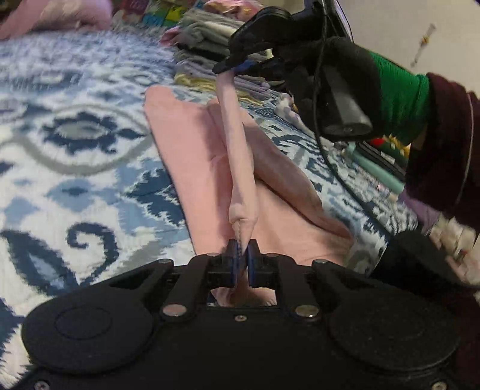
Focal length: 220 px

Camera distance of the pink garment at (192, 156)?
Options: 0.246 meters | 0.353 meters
0.246 meters
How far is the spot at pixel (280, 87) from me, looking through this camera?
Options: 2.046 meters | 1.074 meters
1.074 meters
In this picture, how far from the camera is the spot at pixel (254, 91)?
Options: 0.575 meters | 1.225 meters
0.575 meters
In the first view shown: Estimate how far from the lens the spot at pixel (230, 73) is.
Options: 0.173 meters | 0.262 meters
0.262 meters
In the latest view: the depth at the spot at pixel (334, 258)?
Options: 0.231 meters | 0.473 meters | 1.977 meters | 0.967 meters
0.231 meters
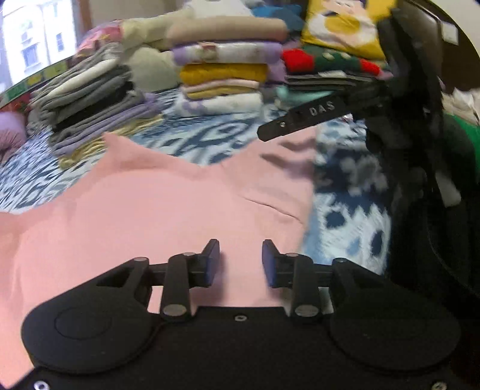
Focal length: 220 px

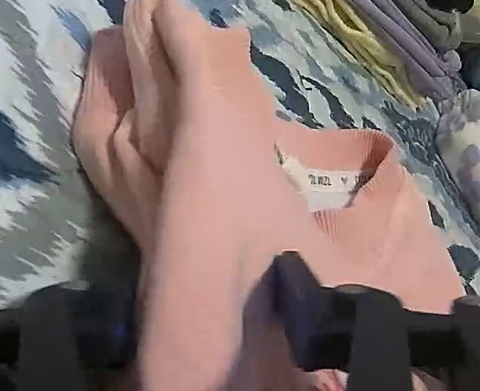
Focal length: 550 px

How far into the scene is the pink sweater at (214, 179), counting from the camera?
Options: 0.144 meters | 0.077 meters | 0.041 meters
0.144 meters
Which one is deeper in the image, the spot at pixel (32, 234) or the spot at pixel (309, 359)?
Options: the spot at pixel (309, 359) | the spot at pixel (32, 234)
the spot at pixel (32, 234)
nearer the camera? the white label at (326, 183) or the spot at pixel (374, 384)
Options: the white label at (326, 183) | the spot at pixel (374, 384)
the spot at pixel (374, 384)
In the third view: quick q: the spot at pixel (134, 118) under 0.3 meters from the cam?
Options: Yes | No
Yes
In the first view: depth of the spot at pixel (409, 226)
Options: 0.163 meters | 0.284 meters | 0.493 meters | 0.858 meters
0.493 meters
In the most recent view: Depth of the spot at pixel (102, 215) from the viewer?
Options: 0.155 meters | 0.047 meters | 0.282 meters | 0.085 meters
0.155 meters
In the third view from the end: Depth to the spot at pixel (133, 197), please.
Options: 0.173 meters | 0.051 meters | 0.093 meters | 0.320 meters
0.173 meters
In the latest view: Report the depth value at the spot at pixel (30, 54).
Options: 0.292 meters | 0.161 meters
0.161 meters
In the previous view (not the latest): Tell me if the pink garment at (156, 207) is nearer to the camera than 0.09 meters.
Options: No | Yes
No
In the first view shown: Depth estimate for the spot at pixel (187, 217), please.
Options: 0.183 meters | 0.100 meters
0.183 meters
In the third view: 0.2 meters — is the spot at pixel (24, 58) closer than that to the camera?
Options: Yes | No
Yes
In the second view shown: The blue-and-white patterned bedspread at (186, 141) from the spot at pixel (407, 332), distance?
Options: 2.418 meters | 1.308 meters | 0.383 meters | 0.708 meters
0.383 meters
